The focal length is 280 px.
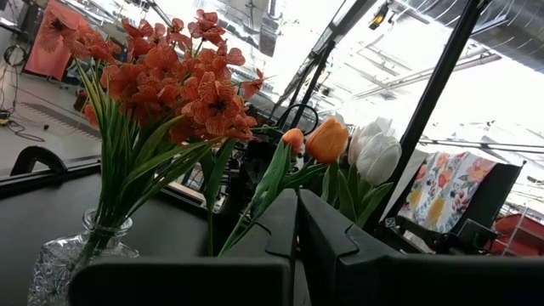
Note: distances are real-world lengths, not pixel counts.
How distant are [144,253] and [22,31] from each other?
15.023 feet

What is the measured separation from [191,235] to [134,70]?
45.5 cm

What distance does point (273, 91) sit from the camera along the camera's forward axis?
4.916 m

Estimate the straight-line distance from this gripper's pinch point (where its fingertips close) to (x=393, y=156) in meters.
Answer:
0.161

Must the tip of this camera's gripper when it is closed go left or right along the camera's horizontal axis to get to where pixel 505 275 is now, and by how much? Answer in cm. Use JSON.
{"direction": "right", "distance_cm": 2.0}

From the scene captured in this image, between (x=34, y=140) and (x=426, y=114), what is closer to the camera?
(x=426, y=114)

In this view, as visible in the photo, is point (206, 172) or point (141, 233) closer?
point (206, 172)

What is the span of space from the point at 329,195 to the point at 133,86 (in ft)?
0.720

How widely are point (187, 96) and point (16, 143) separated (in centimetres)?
346.9

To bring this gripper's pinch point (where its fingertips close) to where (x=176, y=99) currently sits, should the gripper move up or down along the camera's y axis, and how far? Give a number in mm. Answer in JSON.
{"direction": "up", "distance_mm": 66}

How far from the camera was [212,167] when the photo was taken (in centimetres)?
28.8

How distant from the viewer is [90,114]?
266 millimetres

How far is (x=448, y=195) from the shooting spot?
2.889 metres

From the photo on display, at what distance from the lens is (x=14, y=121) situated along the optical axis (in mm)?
3149

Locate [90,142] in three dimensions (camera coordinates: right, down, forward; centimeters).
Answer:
(-245.3, -17.5, 366.1)

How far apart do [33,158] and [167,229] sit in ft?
1.047

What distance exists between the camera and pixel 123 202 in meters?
0.270

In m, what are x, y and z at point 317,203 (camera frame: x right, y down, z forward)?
(0.014, 0.016, 0.089)

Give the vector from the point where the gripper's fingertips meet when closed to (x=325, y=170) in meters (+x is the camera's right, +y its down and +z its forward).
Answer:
(0.047, -0.003, 0.192)

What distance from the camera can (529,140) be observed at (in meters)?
3.582

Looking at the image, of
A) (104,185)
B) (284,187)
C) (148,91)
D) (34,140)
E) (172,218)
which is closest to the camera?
(148,91)

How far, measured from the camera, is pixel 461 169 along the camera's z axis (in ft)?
9.676

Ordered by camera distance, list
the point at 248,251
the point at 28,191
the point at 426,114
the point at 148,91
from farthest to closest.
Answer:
the point at 426,114, the point at 28,191, the point at 148,91, the point at 248,251

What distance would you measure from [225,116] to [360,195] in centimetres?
14.6

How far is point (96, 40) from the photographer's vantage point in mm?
241

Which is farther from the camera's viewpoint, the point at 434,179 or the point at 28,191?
the point at 434,179

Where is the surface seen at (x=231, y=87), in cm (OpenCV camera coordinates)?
(-3.0, -4.8, 19.8)
